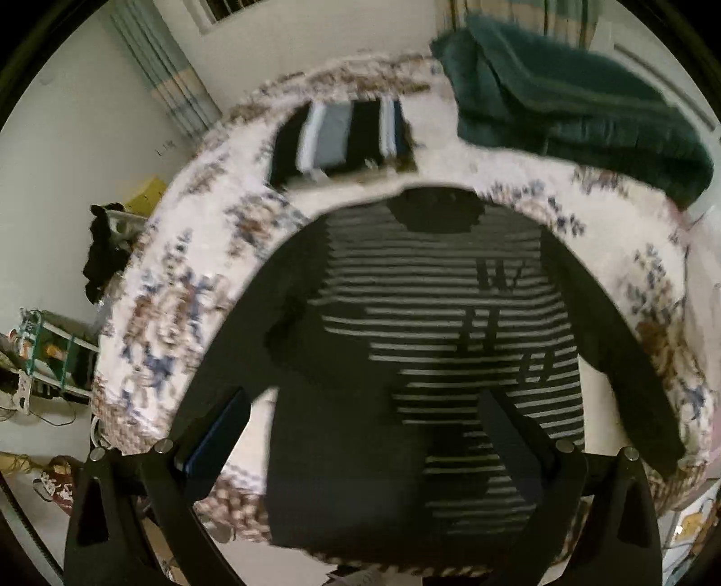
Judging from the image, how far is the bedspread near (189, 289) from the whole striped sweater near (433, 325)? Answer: 52.0 centimeters.
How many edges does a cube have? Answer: A cube has 12 edges.
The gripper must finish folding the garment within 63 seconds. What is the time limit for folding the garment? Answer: The time limit is 63 seconds.
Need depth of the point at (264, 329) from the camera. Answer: 44.8 centimeters.
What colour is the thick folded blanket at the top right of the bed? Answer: Dark green or teal
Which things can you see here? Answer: I can see a striped top, a floral bedspread, a folded blanket, a striped folded cloth, curtains, a small rack and two gripper jaws.
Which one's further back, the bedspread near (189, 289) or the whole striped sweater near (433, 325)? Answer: The bedspread.
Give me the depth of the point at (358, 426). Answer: 36.1 centimeters.
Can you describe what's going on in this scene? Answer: A long-sleeved top is spread out on a bed with a floral cover, in a room with pale walls and curtains. Two dark gripper jaws reach in from the bottom of the view. Some household clutter sits beside the bed on the left.
